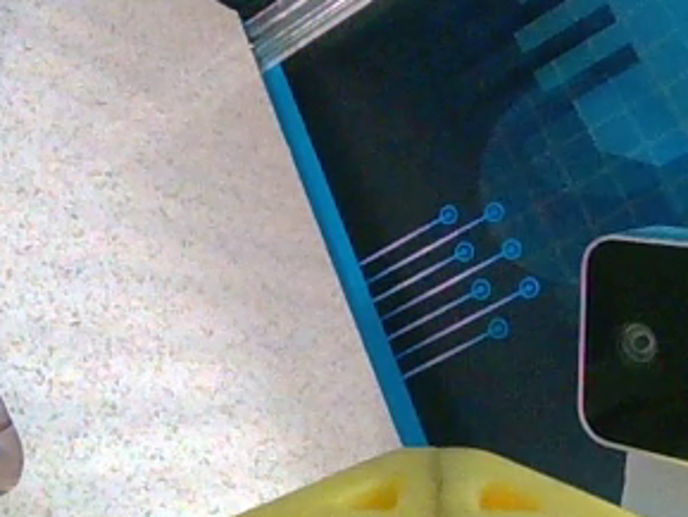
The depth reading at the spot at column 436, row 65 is 857 mm.
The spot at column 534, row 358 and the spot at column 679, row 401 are 615 mm apart.
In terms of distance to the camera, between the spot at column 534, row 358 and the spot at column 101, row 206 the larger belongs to the spot at column 534, row 358.
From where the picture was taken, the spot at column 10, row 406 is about 438 mm away.
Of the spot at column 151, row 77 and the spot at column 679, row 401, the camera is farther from the spot at column 151, row 77.
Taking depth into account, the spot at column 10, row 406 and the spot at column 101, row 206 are 158 mm apart.
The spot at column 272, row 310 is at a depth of 676 mm.
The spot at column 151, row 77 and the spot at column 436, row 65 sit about 290 mm from each other.
